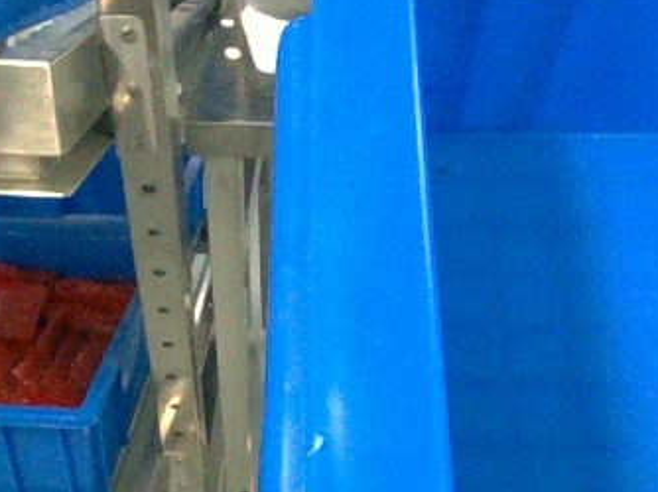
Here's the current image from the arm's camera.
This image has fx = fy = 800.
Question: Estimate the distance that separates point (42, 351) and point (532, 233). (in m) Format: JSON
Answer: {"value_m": 0.894}

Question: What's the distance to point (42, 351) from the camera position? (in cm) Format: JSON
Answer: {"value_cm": 104.4}

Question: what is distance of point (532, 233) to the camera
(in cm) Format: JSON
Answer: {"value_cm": 28.8}

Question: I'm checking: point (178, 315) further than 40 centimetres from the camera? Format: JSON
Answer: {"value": true}

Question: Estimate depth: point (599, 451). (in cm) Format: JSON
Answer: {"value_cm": 24.8}

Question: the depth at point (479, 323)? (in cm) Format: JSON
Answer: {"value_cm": 26.6}

